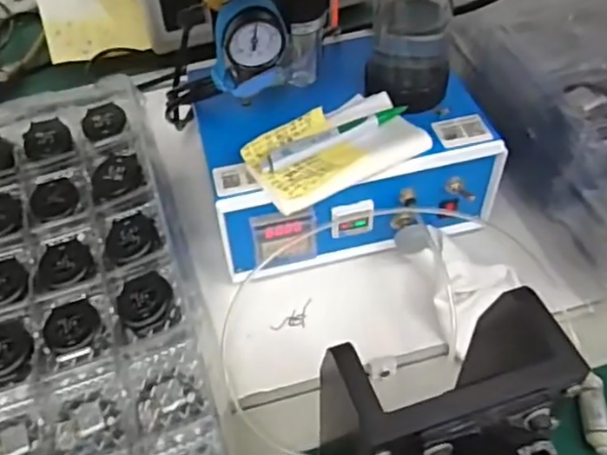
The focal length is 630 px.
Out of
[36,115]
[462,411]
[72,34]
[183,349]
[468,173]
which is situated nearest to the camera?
[462,411]

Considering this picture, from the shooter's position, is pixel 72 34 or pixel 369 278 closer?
pixel 369 278

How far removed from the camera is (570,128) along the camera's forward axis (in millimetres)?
492

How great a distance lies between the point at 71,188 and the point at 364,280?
0.894ft

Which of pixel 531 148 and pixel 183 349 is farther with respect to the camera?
pixel 531 148

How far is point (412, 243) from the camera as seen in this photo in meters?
0.509

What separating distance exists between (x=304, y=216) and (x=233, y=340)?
118 mm

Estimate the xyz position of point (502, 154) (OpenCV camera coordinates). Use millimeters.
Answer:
(154, -59, 503)

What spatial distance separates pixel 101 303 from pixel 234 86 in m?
0.199

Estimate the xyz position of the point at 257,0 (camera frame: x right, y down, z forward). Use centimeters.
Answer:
(-3.2, -15.6, 41.5)

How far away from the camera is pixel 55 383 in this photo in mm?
457

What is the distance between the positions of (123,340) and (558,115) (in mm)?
377

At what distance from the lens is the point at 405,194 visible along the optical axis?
1.665 feet

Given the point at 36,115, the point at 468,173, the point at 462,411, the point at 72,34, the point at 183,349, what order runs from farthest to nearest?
the point at 72,34, the point at 36,115, the point at 468,173, the point at 183,349, the point at 462,411

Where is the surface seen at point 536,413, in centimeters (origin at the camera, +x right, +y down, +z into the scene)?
(9.1, 7.2, 26.9)

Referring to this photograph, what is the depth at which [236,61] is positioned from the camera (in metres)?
0.419

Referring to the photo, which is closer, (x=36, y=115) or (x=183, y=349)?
(x=183, y=349)

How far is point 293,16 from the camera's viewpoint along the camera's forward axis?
446 mm

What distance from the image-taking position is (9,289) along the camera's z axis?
19.60 inches

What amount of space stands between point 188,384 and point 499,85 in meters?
0.367

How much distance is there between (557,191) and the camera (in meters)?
0.539

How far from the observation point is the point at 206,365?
0.454 metres

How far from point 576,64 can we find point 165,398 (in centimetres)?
41.7
